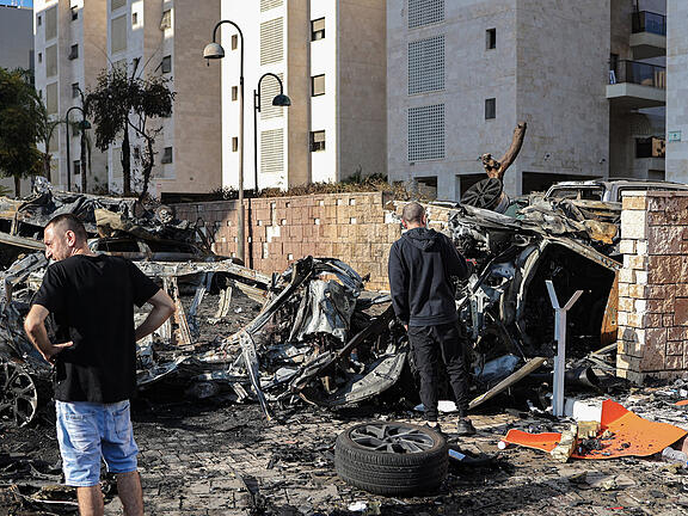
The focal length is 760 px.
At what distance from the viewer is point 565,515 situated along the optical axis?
4.68m

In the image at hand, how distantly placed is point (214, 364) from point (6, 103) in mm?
35095

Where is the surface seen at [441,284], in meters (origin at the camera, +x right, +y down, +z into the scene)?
(0.82, 0.23, 6.36)

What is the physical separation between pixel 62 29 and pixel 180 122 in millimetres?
20296

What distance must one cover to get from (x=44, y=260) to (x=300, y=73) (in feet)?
112

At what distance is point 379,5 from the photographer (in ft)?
133

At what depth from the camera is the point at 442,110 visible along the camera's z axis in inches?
1349

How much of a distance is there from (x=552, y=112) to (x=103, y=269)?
30837 millimetres

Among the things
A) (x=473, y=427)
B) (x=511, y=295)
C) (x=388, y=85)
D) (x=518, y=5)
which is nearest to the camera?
(x=473, y=427)

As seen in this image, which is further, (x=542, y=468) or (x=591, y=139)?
(x=591, y=139)

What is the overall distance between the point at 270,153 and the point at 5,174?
14063 millimetres

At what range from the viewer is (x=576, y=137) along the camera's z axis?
1313 inches

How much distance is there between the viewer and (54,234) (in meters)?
3.98

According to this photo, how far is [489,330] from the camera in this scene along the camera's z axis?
7.57 metres

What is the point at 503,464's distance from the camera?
566 cm

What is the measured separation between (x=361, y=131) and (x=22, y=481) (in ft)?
116

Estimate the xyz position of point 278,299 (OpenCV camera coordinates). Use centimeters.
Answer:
(-62, 40, 729)

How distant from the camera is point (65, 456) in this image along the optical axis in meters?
3.85

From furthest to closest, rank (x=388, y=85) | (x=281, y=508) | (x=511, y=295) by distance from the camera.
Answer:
(x=388, y=85)
(x=511, y=295)
(x=281, y=508)

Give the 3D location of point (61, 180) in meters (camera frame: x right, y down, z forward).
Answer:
(-23.53, -6.42, 63.42)

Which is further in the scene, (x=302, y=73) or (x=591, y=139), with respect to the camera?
(x=302, y=73)

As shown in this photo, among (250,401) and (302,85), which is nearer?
(250,401)

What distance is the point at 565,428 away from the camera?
6693 mm
